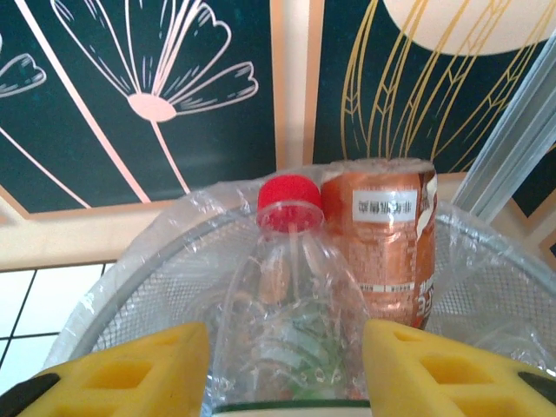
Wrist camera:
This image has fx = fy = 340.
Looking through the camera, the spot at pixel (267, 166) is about 40.0 cm away.
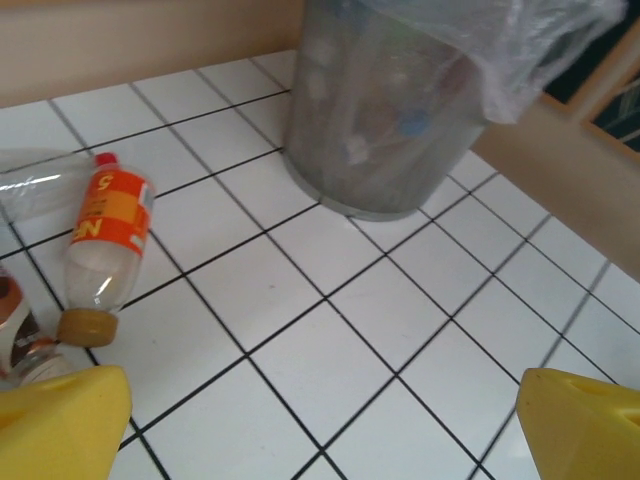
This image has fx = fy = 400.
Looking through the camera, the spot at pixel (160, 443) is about 29.1 cm away.
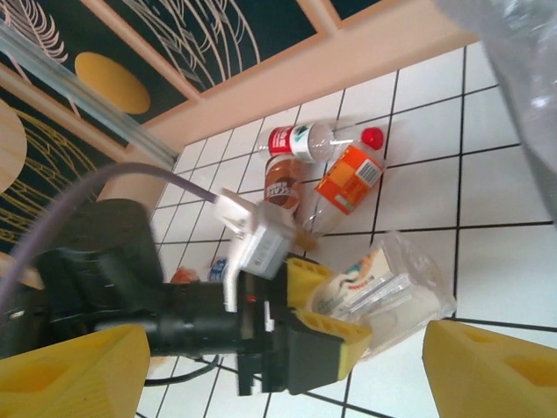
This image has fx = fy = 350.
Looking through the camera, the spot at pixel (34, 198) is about 75.1 cm away.
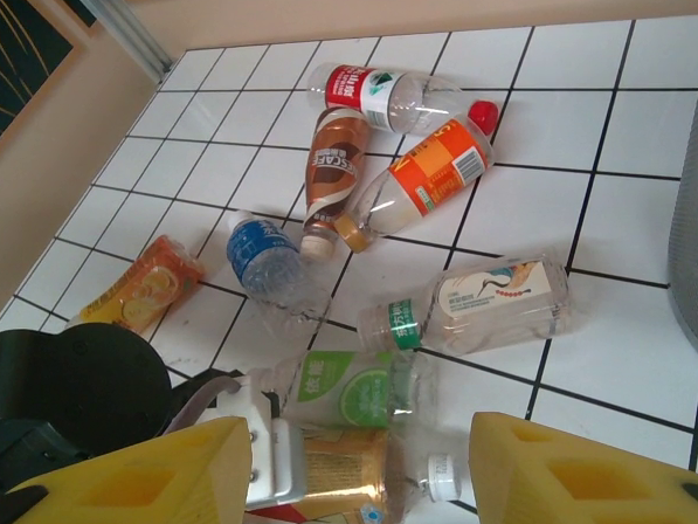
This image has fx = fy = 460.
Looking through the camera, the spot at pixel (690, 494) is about 6.0 cm away.
